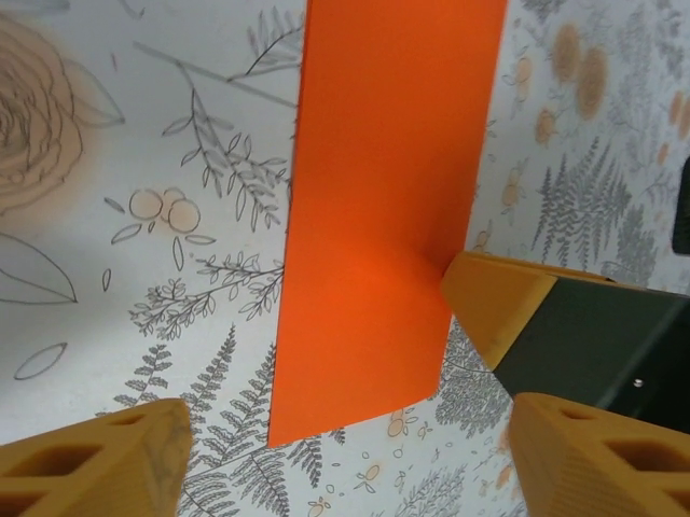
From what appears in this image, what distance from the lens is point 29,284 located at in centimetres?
9.9

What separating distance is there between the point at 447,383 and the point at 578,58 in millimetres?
195

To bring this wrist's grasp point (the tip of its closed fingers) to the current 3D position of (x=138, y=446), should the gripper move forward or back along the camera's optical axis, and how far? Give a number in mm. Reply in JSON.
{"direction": "back", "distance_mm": 23}

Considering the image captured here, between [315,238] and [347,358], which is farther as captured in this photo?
[347,358]

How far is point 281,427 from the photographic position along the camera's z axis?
0.528 feet

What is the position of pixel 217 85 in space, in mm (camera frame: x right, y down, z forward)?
(-34, -47, 115)

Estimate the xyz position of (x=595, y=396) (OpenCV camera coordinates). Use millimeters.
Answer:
(75, 40, 123)

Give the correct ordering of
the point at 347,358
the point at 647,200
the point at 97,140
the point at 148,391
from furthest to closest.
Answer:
the point at 647,200 > the point at 347,358 > the point at 148,391 > the point at 97,140

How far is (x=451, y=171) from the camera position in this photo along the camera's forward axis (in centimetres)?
18.5

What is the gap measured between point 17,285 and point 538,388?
143mm

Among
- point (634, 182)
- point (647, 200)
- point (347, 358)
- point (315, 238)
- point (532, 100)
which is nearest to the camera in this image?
point (315, 238)

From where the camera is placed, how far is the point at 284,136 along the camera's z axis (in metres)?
0.13

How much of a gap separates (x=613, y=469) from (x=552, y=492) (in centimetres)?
1.7

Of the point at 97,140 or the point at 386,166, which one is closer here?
the point at 97,140

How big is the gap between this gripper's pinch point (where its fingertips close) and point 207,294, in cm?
6.0

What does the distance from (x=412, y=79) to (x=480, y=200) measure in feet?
0.25

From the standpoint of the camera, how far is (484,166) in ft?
0.67

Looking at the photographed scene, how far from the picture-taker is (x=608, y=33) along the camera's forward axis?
0.821 ft

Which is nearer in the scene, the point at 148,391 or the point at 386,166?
the point at 148,391

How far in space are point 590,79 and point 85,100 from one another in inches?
10.54

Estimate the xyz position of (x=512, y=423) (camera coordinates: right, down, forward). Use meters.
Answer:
(0.037, 0.035, 0.090)

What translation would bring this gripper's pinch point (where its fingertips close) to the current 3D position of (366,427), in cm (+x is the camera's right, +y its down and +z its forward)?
(1.0, 4.3, 10.1)

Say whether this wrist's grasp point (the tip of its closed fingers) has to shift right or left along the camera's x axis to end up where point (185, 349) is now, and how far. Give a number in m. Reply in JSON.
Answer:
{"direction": "left", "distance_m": 0.049}

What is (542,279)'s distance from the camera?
0.425 ft

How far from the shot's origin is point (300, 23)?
0.412 feet

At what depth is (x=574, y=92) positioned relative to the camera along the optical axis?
0.24 meters

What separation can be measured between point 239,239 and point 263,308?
0.03m
